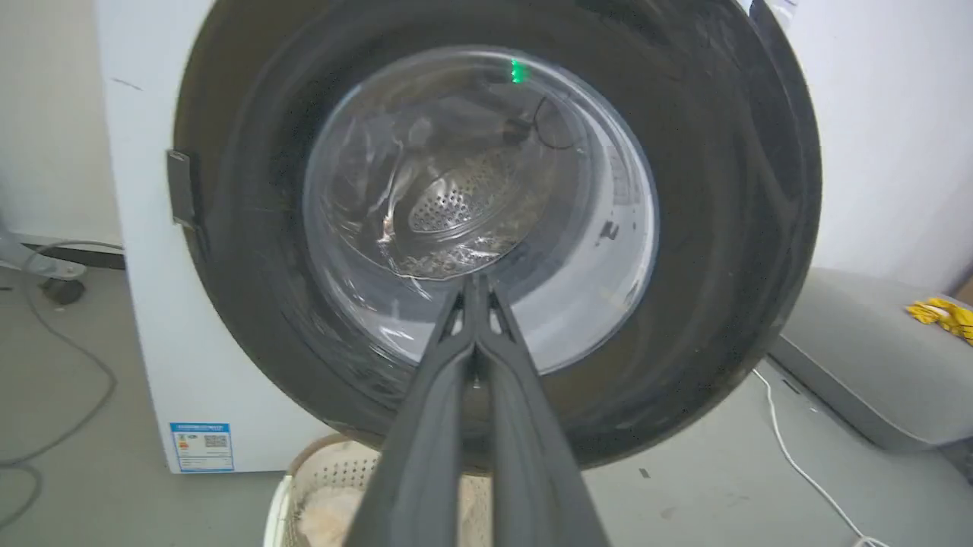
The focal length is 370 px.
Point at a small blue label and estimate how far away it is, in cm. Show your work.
Position in the image: (201, 439)
Opposite edges: (174, 448), (231, 446)
Apparent size = sqrt((231 - 174)^2 + (448 - 446)^2) = 57 px
Physical size ≈ 7.2 cm
Distance = focal length * physical size / apparent size = 370 * 7.2 / 57 = 46.7 cm
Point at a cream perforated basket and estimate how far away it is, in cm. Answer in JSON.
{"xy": [336, 462], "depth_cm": 49.8}
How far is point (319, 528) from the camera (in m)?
0.411
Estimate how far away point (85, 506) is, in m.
0.468
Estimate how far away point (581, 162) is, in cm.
41.4
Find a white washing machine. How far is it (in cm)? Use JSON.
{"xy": [204, 69], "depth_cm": 26.5}
